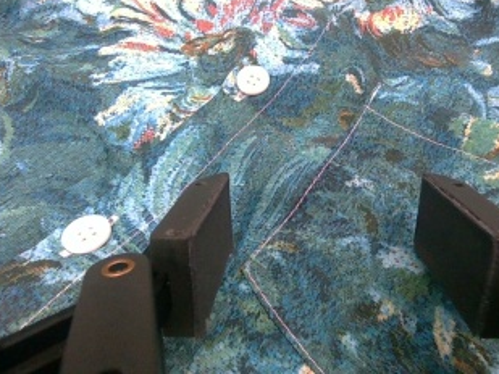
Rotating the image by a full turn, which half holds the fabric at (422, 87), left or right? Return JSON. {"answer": "right"}
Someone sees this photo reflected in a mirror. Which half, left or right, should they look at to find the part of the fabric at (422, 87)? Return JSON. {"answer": "left"}
